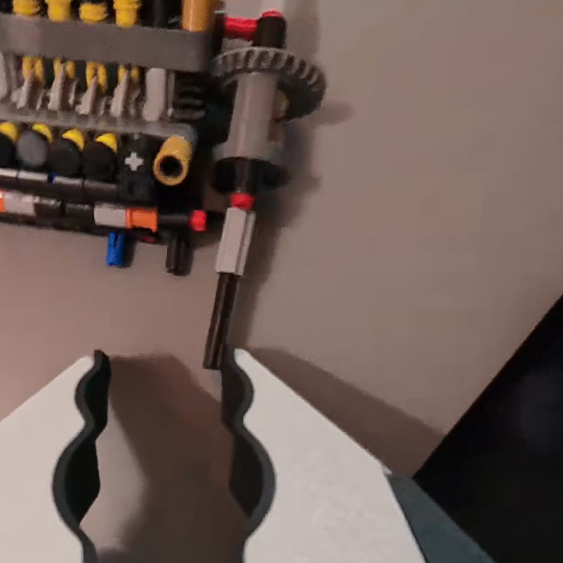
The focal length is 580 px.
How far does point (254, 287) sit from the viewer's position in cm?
16.1

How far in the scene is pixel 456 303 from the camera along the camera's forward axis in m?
0.163

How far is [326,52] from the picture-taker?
18.1 cm

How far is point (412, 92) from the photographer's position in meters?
0.179

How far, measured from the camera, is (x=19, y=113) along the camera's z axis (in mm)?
143

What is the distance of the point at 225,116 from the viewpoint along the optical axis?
0.159 m

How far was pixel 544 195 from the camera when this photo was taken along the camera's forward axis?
0.173m
